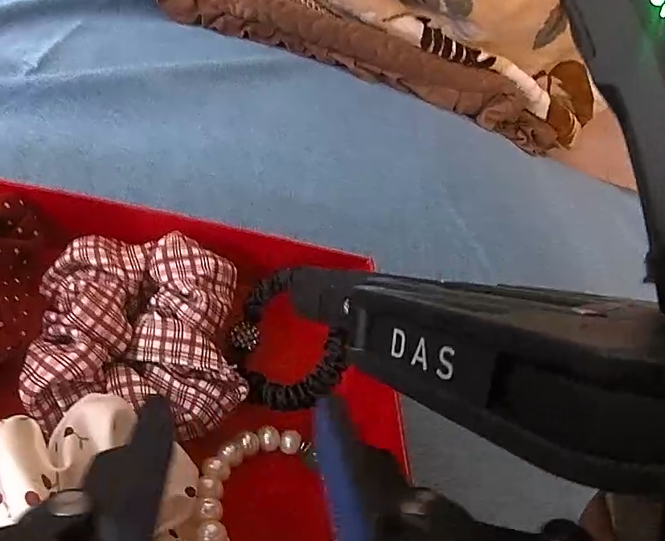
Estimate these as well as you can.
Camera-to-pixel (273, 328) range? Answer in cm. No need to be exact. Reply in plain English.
Roughly 21 cm from the viewpoint.
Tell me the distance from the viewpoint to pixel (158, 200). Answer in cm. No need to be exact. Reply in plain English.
24 cm.
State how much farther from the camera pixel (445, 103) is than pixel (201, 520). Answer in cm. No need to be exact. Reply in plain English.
Around 34 cm, I think.
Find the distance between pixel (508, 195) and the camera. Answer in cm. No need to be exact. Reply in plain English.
Estimated at 41 cm.
